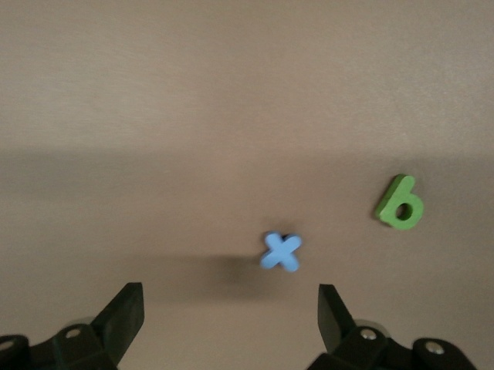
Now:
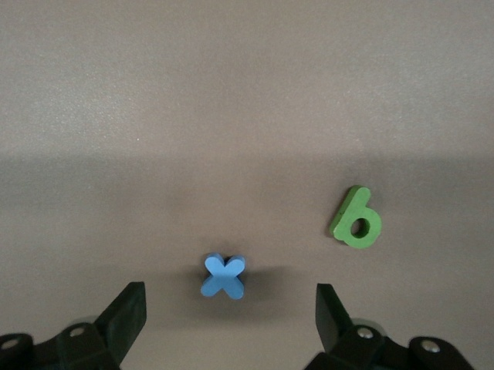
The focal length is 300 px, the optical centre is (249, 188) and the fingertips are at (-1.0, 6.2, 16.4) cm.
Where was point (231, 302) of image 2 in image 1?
[287, 274]
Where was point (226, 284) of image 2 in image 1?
[283, 258]
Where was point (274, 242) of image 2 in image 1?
[326, 222]
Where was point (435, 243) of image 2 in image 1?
[471, 228]
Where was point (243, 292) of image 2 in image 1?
[298, 265]
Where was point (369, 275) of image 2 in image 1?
[409, 254]
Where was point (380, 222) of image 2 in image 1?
[422, 207]
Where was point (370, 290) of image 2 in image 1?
[409, 268]
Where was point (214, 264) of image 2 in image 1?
[273, 241]
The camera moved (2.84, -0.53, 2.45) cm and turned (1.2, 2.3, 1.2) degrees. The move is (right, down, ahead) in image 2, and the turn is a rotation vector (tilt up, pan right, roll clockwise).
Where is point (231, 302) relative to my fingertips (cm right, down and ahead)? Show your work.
Match in image 1: (287, 274)
Lens distortion: small
With the camera's turn undone = (287, 274) rotated by (-1.2, -2.3, -1.2) degrees = (277, 280)
Shift in x = 277 − 231 = 46 px
Pixels from centre = 277 − 249 = 28 px
Depth = (focal length × move right − pixels from centre × move ahead) ÷ shift = (300 × 2.84 − 28 × 2.45) ÷ 46 = (852 − 68.6) ÷ 46 = 783.4 ÷ 46 = 17.0 cm
Right of the camera = (x − centre x) × depth ÷ focal length = (231 − 249) × 17.0 ÷ 300 = -1.0 cm
Down from the camera = (y − centre y) × depth ÷ focal length = (302 − 188) × 17.0 ÷ 300 = 6.5 cm
Offset = (right, down, depth) − fingertips = (-1.0, 6.5, 17.0) − (-1.0, 6.2, 16.4) = (0.0, 0.3, 0.6) cm
Between the fingers? maybe
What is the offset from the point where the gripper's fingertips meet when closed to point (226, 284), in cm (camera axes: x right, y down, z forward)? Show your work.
Match in image 1: (283, 258)
Lens distortion: small
With the camera's turn undone = (283, 258) rotated by (-1.2, -2.3, -1.2) degrees = (273, 264)
Shift in x = 273 − 226 = 47 px
Pixels from centre = 273 − 249 = 24 px
Depth = (focal length × move right − pixels from centre × move ahead) ÷ shift = (300 × 2.84 − 24 × 2.45) ÷ 47 = (852 − 58.8) ÷ 47 = 793.2 ÷ 47 = 16.9 cm
Right of the camera = (x − centre x) × depth ÷ focal length = (226 − 249) × 16.9 ÷ 300 = -1.3 cm
Down from the camera = (y − centre y) × depth ÷ focal length = (284 − 188) × 16.9 ÷ 300 = 5.4 cm
Offset = (right, down, depth) − fingertips = (-1.3, 5.4, 16.9) − (-1.0, 6.2, 16.4) = (-0.3, -0.8, 0.5) cm
Between the fingers? maybe
